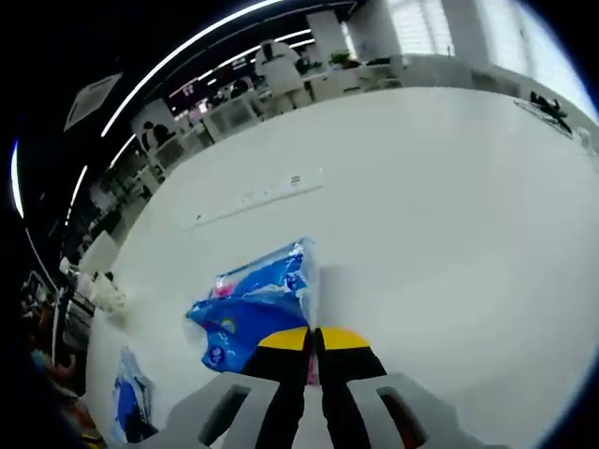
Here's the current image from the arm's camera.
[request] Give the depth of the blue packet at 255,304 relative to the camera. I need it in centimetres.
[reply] Roughly 12.9 centimetres from the viewpoint.
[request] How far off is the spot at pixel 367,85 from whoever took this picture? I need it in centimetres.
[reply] Roughly 238.1 centimetres.
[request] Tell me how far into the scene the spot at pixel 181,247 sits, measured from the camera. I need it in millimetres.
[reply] Estimated at 314 millimetres.
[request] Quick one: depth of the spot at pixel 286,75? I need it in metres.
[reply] 1.850 metres, roughly.
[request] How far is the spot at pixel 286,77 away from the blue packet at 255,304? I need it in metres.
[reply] ~2.654 metres
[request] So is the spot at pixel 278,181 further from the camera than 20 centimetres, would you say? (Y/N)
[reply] Y
